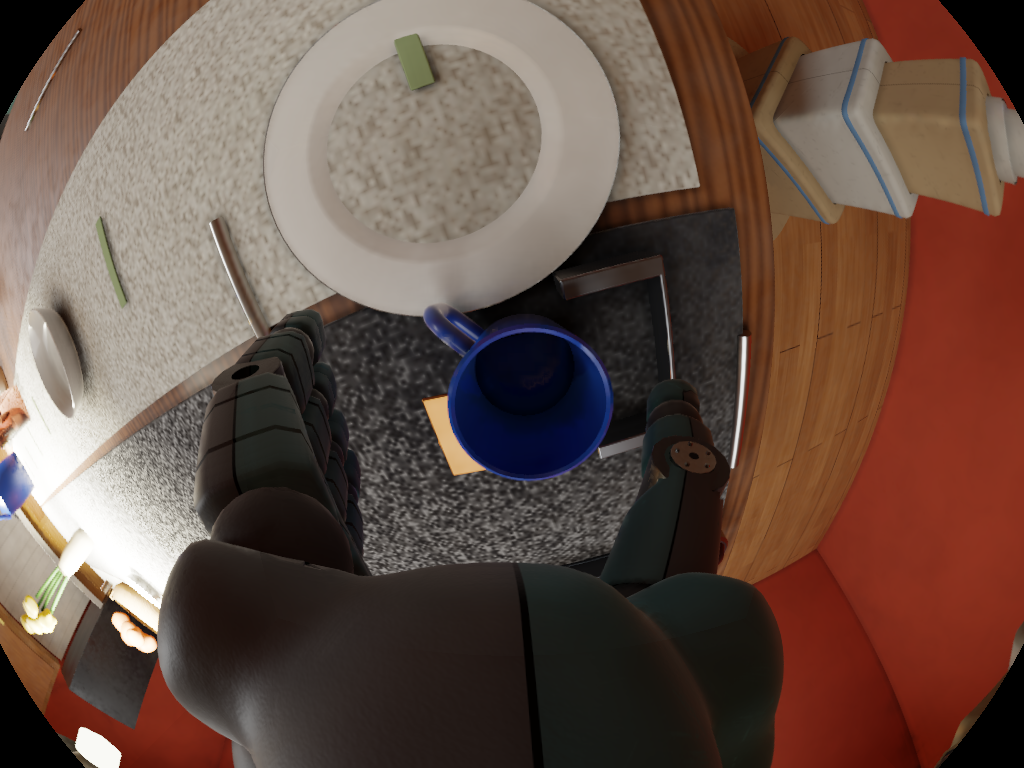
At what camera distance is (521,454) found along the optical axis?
0.218 metres

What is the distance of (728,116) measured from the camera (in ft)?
0.596

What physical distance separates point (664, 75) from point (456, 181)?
18.0 cm

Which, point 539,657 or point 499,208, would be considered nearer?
point 539,657

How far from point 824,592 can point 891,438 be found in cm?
167.6

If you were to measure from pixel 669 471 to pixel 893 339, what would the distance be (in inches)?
97.28

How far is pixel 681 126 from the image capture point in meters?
0.186

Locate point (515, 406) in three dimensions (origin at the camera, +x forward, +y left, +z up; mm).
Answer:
(278, -3, -18)

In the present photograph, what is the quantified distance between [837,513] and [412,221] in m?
3.635

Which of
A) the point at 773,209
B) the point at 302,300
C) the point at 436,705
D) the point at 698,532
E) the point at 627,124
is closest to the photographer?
the point at 436,705

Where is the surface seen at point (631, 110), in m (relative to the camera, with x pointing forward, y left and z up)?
(0.182, -0.085, 0.195)

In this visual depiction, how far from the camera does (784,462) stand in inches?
58.38

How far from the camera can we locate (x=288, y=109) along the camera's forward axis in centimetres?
15.7

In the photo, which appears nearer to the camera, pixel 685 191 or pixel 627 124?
pixel 627 124

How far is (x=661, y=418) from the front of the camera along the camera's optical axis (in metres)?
0.142

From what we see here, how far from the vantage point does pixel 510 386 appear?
273 millimetres

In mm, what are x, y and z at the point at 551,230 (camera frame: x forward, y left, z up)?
(220, -27, 105)

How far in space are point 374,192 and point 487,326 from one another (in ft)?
0.431

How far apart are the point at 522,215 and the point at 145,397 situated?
503 millimetres

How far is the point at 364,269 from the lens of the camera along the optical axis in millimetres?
225

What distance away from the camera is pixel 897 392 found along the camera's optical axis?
122.2 cm

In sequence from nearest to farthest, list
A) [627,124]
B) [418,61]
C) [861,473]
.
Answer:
[418,61], [627,124], [861,473]

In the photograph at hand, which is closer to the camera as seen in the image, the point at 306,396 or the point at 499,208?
the point at 306,396
